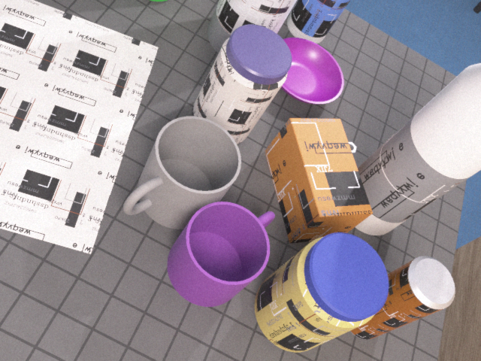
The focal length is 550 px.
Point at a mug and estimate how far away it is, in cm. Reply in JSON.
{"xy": [219, 253], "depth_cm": 60.7}
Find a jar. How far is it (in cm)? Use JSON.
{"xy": [322, 292], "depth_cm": 48.0}
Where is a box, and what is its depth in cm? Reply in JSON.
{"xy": [316, 179], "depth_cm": 60.8}
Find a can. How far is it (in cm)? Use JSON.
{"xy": [411, 296], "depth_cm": 52.1}
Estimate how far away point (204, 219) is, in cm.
57.7
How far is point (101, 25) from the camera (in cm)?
70.1
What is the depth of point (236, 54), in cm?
56.8
